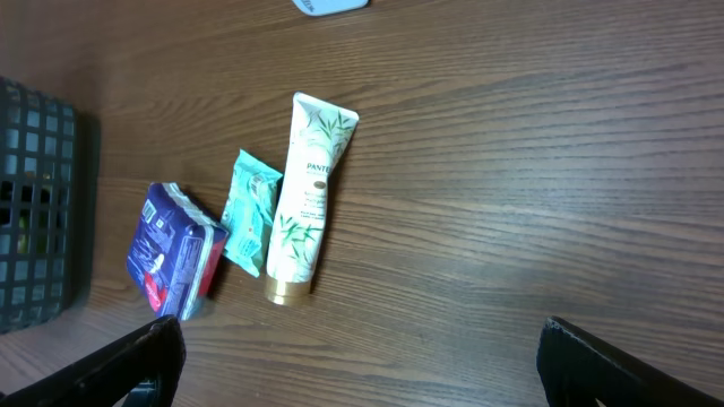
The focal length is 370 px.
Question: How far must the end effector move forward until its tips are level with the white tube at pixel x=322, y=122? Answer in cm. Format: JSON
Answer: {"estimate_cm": 29.4}

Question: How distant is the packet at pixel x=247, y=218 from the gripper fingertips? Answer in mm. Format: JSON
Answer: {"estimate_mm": 355}

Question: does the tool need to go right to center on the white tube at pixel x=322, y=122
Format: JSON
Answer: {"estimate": false}

